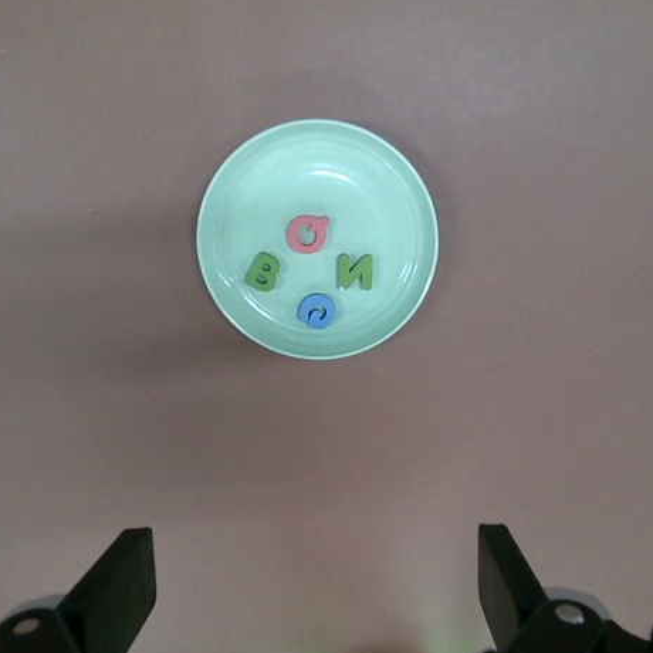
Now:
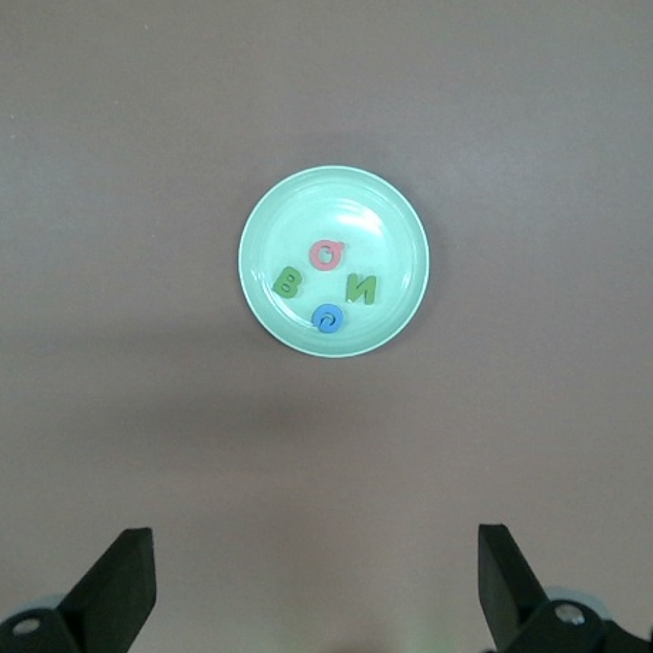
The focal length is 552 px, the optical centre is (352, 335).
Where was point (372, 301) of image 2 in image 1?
[370, 286]
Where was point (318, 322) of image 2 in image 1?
[306, 317]
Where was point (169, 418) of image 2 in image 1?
[141, 439]
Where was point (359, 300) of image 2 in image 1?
[354, 286]
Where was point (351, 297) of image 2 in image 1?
[343, 283]
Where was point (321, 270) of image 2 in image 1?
[303, 253]
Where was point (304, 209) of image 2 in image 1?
[274, 178]
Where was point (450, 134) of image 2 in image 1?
[455, 61]
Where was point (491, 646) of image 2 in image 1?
on the gripper
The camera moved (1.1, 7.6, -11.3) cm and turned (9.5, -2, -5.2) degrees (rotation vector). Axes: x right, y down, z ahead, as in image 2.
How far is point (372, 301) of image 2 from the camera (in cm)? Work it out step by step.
Same point in image 1: (370, 286)
Lens distortion: small
Corrected for the turn = (370, 286) rotated by (-9.5, 2, 5.2) degrees = (390, 380)
Parallax in y = 380 − 301 = 79 px
Pixels from centre = 380 − 335 = 45 px
Depth = (focal length × move down − pixels from centre × move ahead) / parallax = (552 × 7.6 − 45 × (-11.3)) / 79 = (4195.2 − (-508.5)) / 79 = 4703.7 / 79 = 59.5 cm
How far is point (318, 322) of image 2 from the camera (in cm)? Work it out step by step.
Same point in image 1: (306, 317)
Lens distortion: small
Corrected for the turn = (306, 317) rotated by (-9.5, 2, 5.2) degrees = (323, 406)
Parallax in y = 406 − 322 = 84 px
Pixels from centre = 406 − 335 = 71 px
Depth = (focal length × move down − pixels from centre × move ahead) / parallax = (552 × 7.6 − 71 × (-11.3)) / 84 = (4195.2 − (-802.3)) / 84 = 4997.5 / 84 = 59.5 cm
